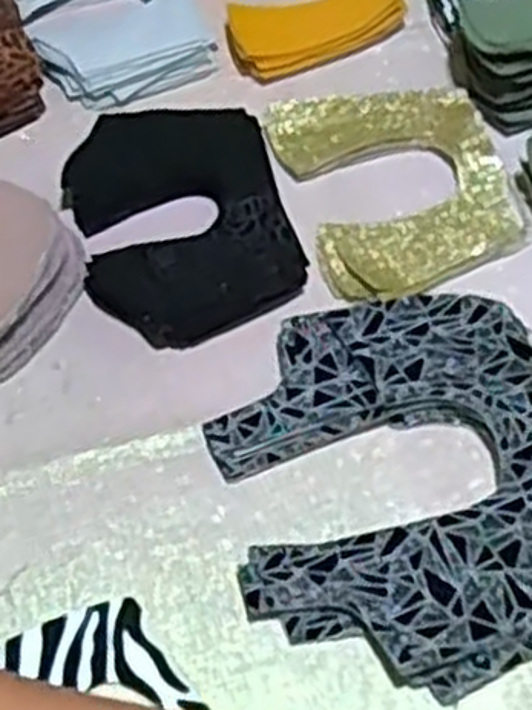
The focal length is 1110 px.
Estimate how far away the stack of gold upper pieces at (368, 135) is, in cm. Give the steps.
Opposite edges: (334, 96), (417, 293)
True span ≈ 13.4 cm
Span in the image = √((417 − 334)² + (293 − 96)²) = 214 px
Depth = focal length × true span ÷ span in the image = 1110 × 13.4 ÷ 214 = 69.5 cm
